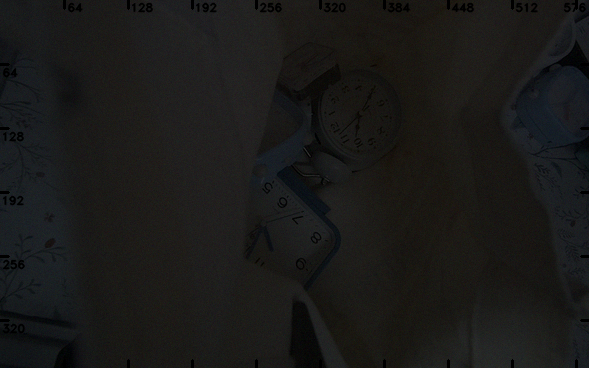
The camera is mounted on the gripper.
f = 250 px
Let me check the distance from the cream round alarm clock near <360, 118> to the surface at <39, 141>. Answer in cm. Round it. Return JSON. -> {"result_cm": 35}
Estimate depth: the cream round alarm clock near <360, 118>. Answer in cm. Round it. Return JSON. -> {"result_cm": 26}
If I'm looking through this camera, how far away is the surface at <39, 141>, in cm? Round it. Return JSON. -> {"result_cm": 28}
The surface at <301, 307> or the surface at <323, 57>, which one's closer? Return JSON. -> {"result": "surface at <301, 307>"}
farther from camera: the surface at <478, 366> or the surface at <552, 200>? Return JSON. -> {"result": "surface at <552, 200>"}
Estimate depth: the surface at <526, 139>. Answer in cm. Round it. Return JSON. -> {"result_cm": 38}
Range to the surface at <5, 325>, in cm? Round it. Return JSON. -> {"result_cm": 26}
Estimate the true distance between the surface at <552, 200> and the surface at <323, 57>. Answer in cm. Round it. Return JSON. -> {"result_cm": 40}
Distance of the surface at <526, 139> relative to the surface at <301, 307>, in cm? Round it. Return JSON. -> {"result_cm": 47}
